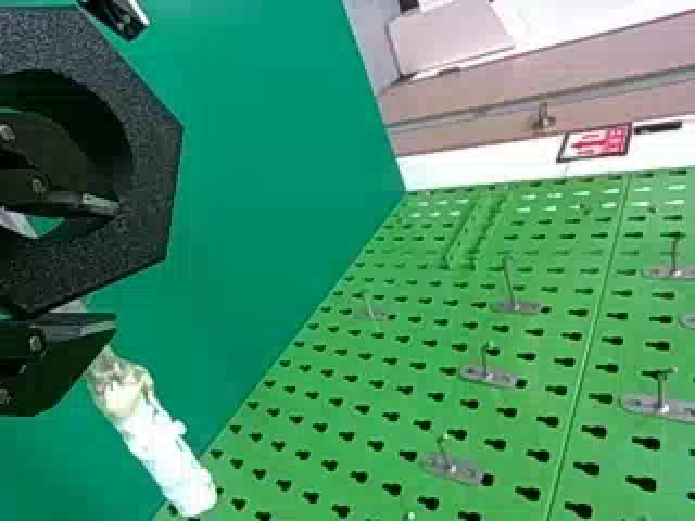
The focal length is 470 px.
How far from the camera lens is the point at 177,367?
70.4 centimetres

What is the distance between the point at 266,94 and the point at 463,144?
1.02 m

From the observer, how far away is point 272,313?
86.7 cm

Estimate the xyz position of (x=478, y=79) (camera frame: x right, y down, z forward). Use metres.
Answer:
(0.593, -0.828, 2.198)

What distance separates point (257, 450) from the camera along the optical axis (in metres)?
0.71

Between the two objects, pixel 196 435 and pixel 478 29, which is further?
pixel 478 29

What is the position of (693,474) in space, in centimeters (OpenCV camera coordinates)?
(34.9, 21.7, 50.1)

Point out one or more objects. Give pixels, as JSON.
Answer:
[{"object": "nut", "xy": [153, 185]}, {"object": "stand", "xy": [9, 222]}]

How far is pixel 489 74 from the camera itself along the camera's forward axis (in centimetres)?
218.3

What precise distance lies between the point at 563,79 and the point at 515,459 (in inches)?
65.23

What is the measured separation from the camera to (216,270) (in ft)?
2.51

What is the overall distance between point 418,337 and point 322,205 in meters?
0.35

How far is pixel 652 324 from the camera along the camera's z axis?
66.6 centimetres

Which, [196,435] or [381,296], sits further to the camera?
[381,296]

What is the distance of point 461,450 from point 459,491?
0.06 metres

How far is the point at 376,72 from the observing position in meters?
2.71

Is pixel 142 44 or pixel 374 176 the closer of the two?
pixel 142 44

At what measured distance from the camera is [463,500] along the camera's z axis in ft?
1.81
